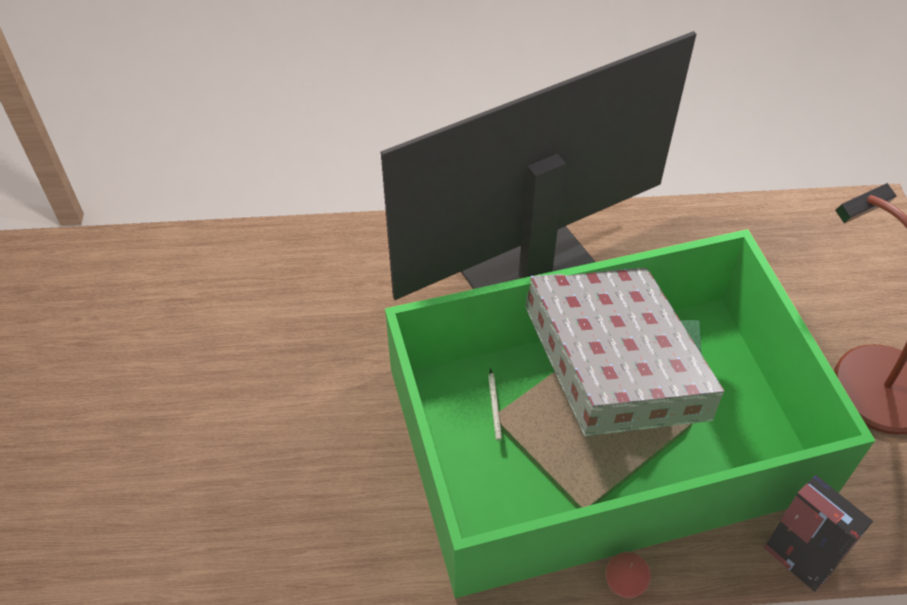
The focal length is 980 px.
Tell me the distance from the viewpoint to the box at 621,352. Reply in plain English.
Its depth is about 1.40 metres.
What is the depth value of the pen at 494,406? Reply in plain English.
1.55 metres from the camera.
Assess if the spot at pixel 368,176 is at a larger distance from the camera than the spot at pixel 708,304. (yes/no)
yes
Which is farther out, the spot at pixel 615,550 or the spot at pixel 509,234? Reply in plain English.
It's the spot at pixel 509,234.
